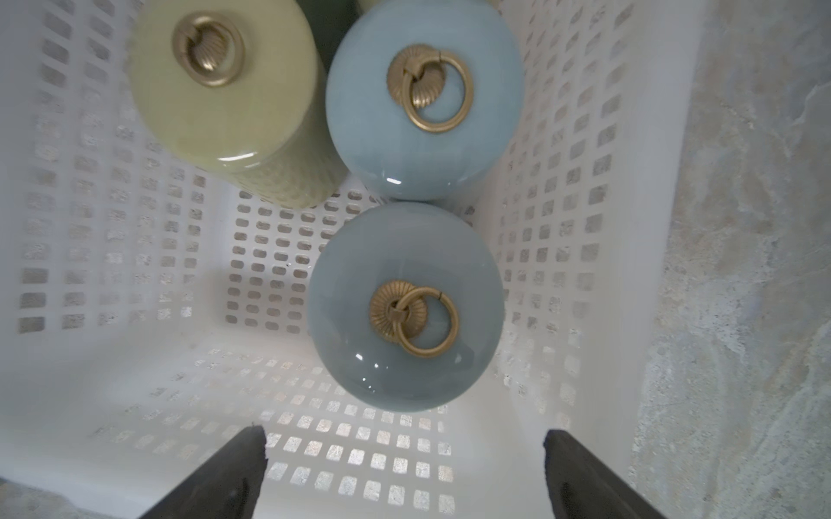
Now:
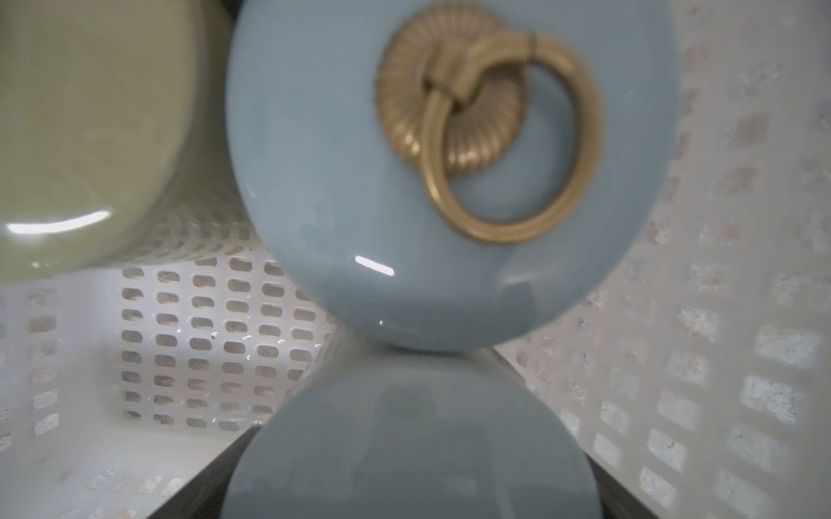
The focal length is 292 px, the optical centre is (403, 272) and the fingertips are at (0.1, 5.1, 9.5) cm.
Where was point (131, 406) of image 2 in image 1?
[232, 312]
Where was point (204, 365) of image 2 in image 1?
[280, 285]
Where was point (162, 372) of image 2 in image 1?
[254, 288]
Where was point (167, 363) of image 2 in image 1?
[257, 283]
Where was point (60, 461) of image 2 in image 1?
[191, 337]
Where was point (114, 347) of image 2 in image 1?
[225, 271]
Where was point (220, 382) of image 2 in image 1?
[289, 297]
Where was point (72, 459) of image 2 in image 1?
[196, 338]
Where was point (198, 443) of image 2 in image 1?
[272, 339]
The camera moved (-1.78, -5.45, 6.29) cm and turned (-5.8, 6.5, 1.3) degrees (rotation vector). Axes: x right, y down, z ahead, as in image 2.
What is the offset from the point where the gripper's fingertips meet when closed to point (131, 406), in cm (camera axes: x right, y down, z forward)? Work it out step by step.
In image 1: (232, 312)
Lens distortion: small
Without the rotation = (232, 312) rotated by (5.8, -6.5, -1.3) degrees = (187, 289)
Parallax in y = 289 − 406 = -117 px
Pixels from centre = 289 − 272 = 17 px
Depth = (focal length × move down − pixels from centre × move ahead) / parallax = (292 × (-5.45) − 17 × 6.29) / (-117) = (-1591.4 − 106.93) / (-117) = -1698.33 / (-117) = 14.5 cm
Right of the camera ≈ -13.5 cm
Down from the camera ≈ 6.2 cm
Offset = (right, down, depth) − fingertips = (-13.5, 6.2, 14.5) − (0.1, 5.1, 9.5) = (-13.6, 1.1, 5.0) cm
Between the fingers? no
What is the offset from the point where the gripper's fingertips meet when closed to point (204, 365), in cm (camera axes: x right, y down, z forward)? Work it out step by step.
In image 1: (280, 285)
Lens distortion: small
Without the rotation = (280, 285) rotated by (5.8, -6.5, -1.3) degrees = (239, 259)
Parallax in y = 259 − 365 = -106 px
Pixels from centre = 259 − 272 = -13 px
Depth = (focal length × move down − pixels from centre × move ahead) / parallax = (292 × (-5.45) − (-13) × 6.29) / (-106) = (-1591.4 − (-81.77)) / (-106) = -1509.63 / (-106) = 14.2 cm
Right of the camera ≈ -9.7 cm
Down from the camera ≈ 4.2 cm
Offset = (right, down, depth) − fingertips = (-9.7, 4.2, 14.2) − (0.1, 5.1, 9.5) = (-9.8, -0.9, 4.7) cm
Between the fingers? no
